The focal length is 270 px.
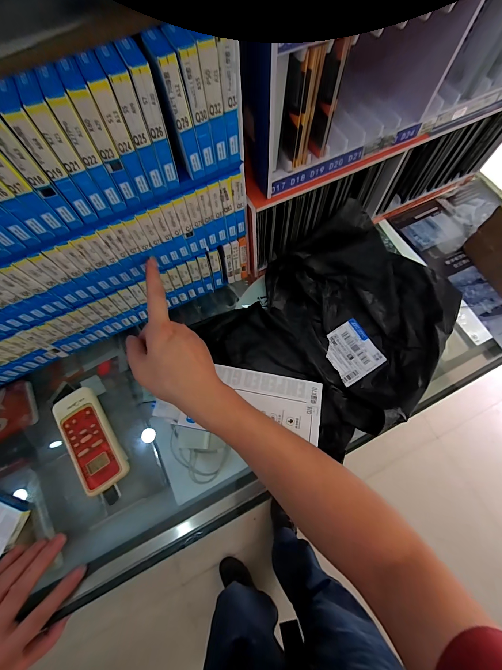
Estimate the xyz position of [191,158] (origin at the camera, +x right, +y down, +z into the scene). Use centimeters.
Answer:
(-5.1, -15.2, 23.4)

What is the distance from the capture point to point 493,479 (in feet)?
3.860

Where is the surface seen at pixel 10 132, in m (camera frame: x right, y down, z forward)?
(-0.147, -0.123, 0.166)

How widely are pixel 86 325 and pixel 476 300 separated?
563 mm

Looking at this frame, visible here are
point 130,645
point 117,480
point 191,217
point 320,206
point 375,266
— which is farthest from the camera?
point 130,645

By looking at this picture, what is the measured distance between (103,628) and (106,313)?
4.803 feet

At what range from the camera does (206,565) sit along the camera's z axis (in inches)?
45.55

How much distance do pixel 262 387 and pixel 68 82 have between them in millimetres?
327

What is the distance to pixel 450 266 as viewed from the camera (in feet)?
1.431

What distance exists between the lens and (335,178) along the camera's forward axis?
0.338m

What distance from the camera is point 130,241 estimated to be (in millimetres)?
281

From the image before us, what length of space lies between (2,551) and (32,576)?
5.4 centimetres

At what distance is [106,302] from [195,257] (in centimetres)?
12.6

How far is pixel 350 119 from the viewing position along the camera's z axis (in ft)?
1.022

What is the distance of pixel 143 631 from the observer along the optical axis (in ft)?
3.606

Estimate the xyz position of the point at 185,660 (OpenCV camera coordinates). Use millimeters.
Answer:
(-257, 1278, 1069)

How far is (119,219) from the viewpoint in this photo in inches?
9.99

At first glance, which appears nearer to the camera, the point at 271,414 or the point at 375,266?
the point at 271,414

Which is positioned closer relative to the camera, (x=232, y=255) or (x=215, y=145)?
(x=215, y=145)

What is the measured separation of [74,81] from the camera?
0.544ft

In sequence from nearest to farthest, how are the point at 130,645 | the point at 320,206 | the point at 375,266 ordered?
1. the point at 320,206
2. the point at 375,266
3. the point at 130,645

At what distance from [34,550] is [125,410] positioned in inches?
13.02

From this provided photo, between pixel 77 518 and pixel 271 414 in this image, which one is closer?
pixel 271 414
